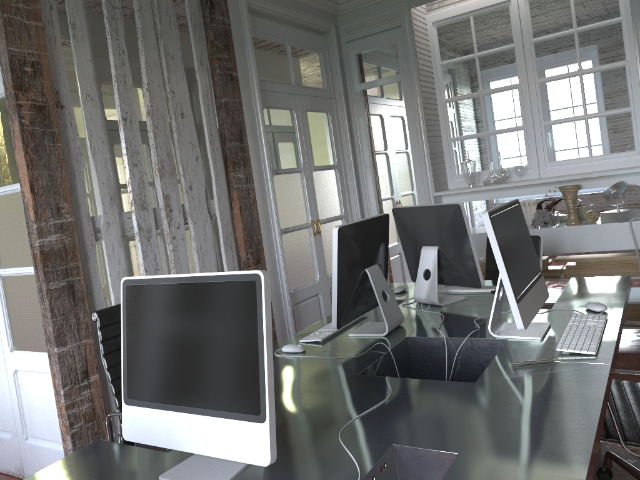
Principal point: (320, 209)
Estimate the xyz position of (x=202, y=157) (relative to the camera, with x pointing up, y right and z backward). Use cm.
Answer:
(50, -113, -533)

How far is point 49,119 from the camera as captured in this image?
2375 mm

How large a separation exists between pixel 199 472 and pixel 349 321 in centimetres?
106

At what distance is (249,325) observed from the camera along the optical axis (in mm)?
1229

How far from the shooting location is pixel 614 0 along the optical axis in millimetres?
3913

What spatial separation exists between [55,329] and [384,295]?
1424 millimetres

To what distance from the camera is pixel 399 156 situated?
5.62m

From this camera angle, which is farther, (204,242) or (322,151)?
(322,151)

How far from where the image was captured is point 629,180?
12.6 ft

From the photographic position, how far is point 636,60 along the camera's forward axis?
3.86m

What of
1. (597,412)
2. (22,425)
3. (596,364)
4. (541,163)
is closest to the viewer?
(597,412)

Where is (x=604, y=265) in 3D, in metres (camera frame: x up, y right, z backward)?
(-0.39, 1.96, -3.81)

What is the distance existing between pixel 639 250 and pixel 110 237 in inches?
263

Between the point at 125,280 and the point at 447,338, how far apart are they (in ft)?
4.12

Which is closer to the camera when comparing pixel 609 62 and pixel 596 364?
pixel 596 364

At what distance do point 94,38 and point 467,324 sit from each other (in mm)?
3626

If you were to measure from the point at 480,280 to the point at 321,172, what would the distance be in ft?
6.55

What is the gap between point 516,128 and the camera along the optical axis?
4.33 metres

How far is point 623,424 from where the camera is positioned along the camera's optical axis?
184 centimetres

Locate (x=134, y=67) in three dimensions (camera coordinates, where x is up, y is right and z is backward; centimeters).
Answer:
(122, -160, -477)

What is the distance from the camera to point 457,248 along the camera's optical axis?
2.61 m

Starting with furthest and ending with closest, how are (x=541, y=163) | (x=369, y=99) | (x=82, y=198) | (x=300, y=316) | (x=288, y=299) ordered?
(x=369, y=99) > (x=541, y=163) > (x=300, y=316) > (x=288, y=299) > (x=82, y=198)

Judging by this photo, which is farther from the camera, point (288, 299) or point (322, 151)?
point (322, 151)
